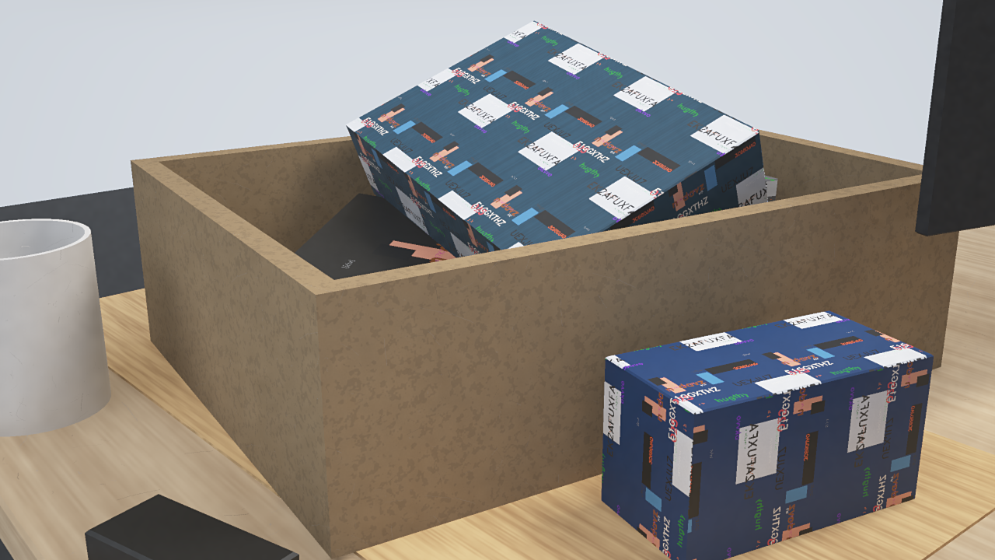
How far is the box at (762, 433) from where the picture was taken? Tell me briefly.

Roughly 451 millimetres from the viewpoint.

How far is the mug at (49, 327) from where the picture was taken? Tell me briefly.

Roughly 573 millimetres from the viewpoint.

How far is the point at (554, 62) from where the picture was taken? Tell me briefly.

Roughly 687 millimetres from the viewpoint.

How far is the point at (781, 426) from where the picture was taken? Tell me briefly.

Roughly 455 millimetres from the viewpoint.

